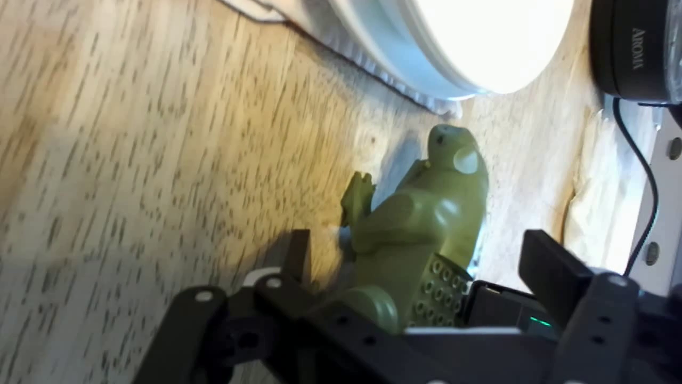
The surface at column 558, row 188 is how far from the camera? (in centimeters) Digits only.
35.5
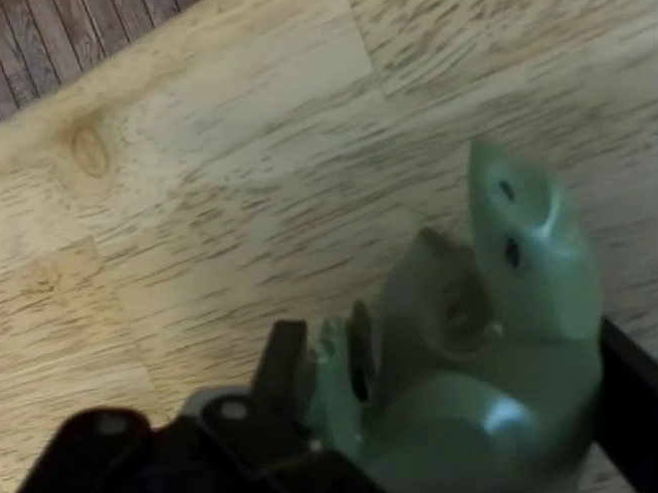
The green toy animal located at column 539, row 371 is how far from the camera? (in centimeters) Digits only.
13.4
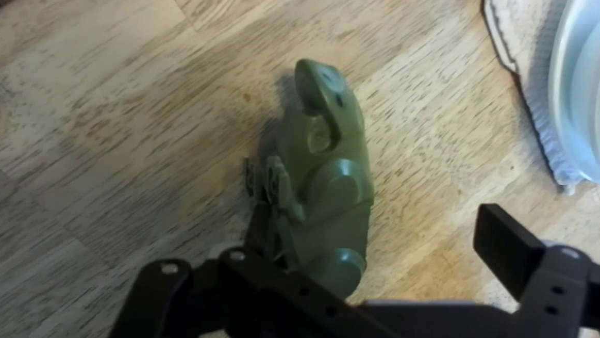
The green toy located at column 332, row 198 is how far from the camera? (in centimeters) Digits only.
16.0
